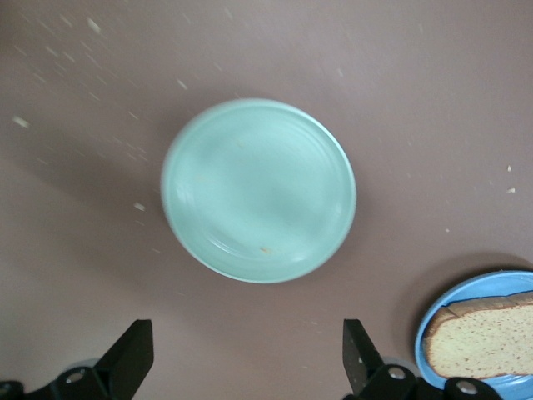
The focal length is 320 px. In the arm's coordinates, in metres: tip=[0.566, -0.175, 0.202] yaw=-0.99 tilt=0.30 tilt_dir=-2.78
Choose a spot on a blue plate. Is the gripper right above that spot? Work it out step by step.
Blue plate: at (258, 182)
Going straight down, the gripper lands at: (271, 192)
Gap right in the picture ~ -0.014 m
Gap up in the picture ~ 0.012 m
Picture right, in the arm's axes = (cos(yaw), sin(yaw)) = (cos(-0.99), sin(-0.99)) = (0.549, -0.836)
Picture up, in the arm's axes = (-sin(yaw), cos(yaw)) = (0.836, 0.549)
Move = gap right * picture right + gap up * picture up = -0.014 * (0.549, -0.836) + 0.012 * (0.836, 0.549) = (0.002, 0.018) m
Goal = tip + move = (0.566, -0.175) + (0.002, 0.018) = (0.568, -0.157) m
Distance to move = sqrt(0.002**2 + 0.018**2) = 0.018 m
Lined up (within 0.02 m)? 0.018 < 0.02, so yes
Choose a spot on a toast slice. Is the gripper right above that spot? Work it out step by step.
Toast slice: at (478, 337)
Going straight down, the gripper lands at: (271, 192)
Gap right in the picture ~ 0.242 m
Gap up in the picture ~ -0.169 m
Picture right, in the arm's axes = (cos(yaw), sin(yaw)) = (cos(-0.99), sin(-0.99)) = (0.549, -0.836)
Picture up, in the arm's axes = (-sin(yaw), cos(yaw)) = (0.836, 0.549)
Move = gap right * picture right + gap up * picture up = 0.242 * (0.549, -0.836) + (-0.169) * (0.836, 0.549) = (-0.008, -0.295) m
Goal = tip + move = (0.566, -0.175) + (-0.008, -0.295) = (0.558, -0.470) m
Distance to move = sqrt((-0.008)**2 + (-0.295)**2) = 0.295 m
Lined up (within 0.02 m)? 0.295 >= 0.02, so no
